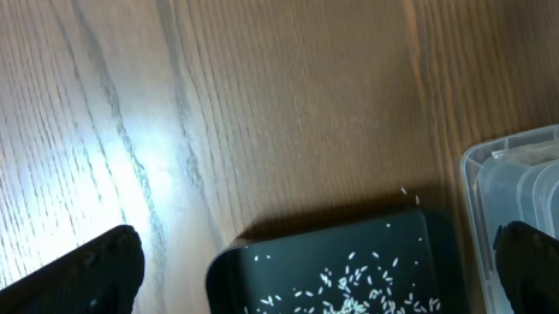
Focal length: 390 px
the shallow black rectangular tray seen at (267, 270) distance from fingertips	0.248 m
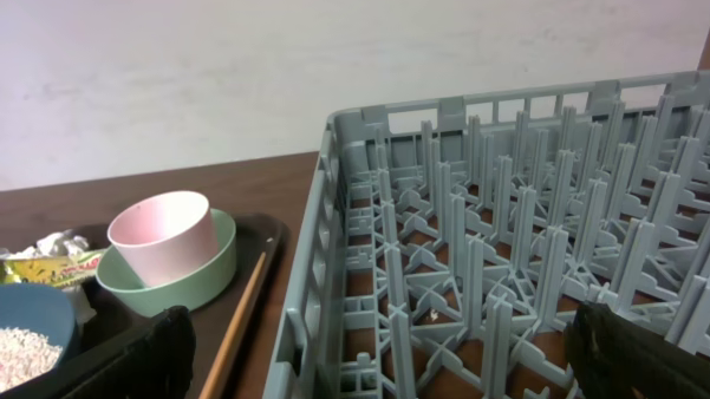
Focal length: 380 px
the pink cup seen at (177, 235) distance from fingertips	0.243 m
